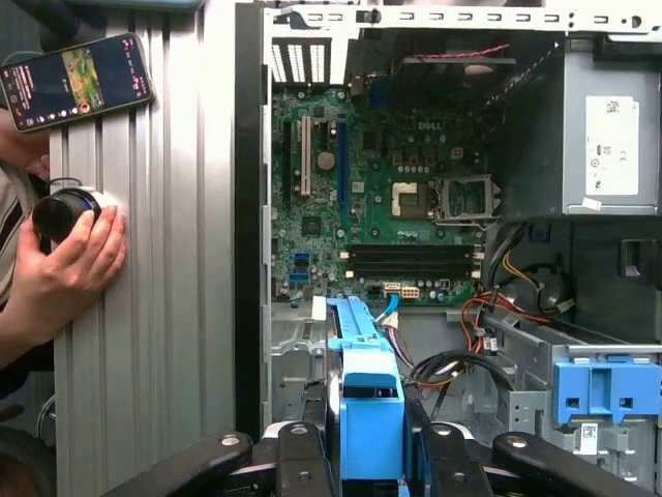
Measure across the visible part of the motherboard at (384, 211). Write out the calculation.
Physical size ≈ 21.6 cm
Edge pixels: (384, 300), (385, 109)
Size in the image = sqrt((385 - 384)^2 + (300 - 109)^2) = 191 px
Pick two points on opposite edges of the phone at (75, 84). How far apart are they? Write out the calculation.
Physical size ≈ 7.7 cm
Edge pixels: (67, 49), (84, 117)
Size in the image = sqrt((84 - 67)^2 + (117 - 49)^2) = 70 px
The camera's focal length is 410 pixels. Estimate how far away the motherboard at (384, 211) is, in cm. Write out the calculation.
Distance = focal length * physical size / size in the image = 410 * 21.6 / 191 = 46.4 cm
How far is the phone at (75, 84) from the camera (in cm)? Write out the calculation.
Distance = focal length * physical size / size in the image = 410 * 7.7 / 70 = 45.1 cm
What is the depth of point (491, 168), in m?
0.457
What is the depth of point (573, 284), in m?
0.470
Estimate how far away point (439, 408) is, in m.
0.475
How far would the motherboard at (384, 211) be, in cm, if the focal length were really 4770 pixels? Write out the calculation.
Distance = focal length * physical size / size in the image = 4770 * 21.6 / 191 = 539.4 cm
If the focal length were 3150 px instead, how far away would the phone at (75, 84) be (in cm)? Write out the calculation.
Distance = focal length * physical size / size in the image = 3150 * 7.7 / 70 = 346.5 cm
